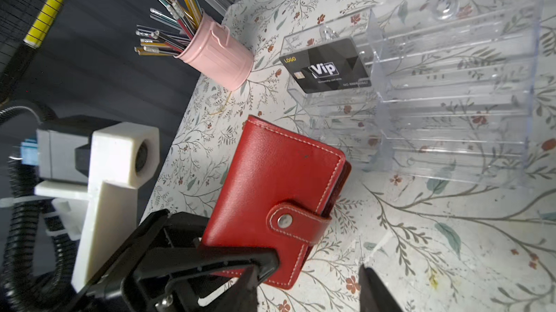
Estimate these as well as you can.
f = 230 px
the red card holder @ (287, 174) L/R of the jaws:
left
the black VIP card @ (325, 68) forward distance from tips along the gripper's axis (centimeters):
18
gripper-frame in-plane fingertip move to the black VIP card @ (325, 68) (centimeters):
right by 1, up by 5
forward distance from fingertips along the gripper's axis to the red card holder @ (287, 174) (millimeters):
61
